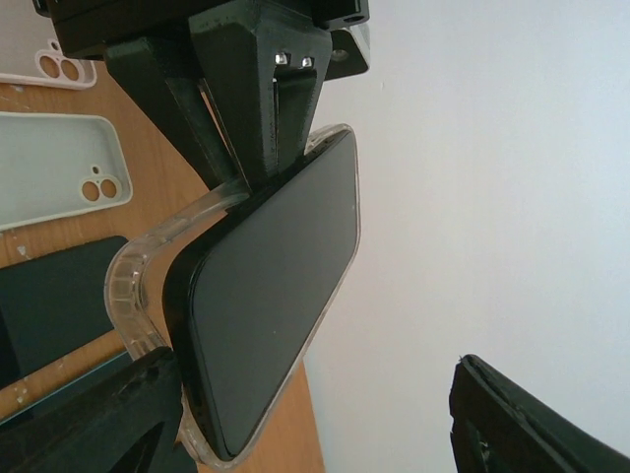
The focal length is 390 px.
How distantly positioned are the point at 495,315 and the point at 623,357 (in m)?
0.146

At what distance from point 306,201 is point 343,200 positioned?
0.044m

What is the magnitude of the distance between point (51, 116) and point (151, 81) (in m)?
0.230

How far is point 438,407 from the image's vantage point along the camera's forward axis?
1.824ft

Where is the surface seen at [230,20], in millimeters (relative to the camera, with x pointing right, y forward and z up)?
(-21, 98, 55)

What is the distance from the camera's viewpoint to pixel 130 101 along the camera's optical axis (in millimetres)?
363

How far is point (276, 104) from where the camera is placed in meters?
0.144

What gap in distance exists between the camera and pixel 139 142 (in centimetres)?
36.6

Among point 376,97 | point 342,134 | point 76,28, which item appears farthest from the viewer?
point 376,97

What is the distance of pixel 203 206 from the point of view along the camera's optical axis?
0.397ft

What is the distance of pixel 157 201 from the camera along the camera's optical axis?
1.242 ft

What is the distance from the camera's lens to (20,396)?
0.812 feet

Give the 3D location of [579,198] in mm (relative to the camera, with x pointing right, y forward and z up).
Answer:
(309, 444, 42)

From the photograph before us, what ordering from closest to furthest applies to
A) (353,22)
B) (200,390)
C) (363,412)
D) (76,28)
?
(200,390) < (76,28) < (353,22) < (363,412)

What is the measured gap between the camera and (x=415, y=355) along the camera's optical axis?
555 millimetres

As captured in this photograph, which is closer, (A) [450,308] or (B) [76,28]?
(B) [76,28]

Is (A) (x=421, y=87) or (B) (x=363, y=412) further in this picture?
(B) (x=363, y=412)

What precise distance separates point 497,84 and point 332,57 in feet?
1.131

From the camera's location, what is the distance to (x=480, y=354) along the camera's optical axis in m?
0.520

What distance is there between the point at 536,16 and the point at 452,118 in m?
0.138

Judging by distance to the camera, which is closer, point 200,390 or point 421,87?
point 200,390

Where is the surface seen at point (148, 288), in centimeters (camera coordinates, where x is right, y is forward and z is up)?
(-4.0, 9.3, -1.3)

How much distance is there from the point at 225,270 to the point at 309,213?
5.4cm
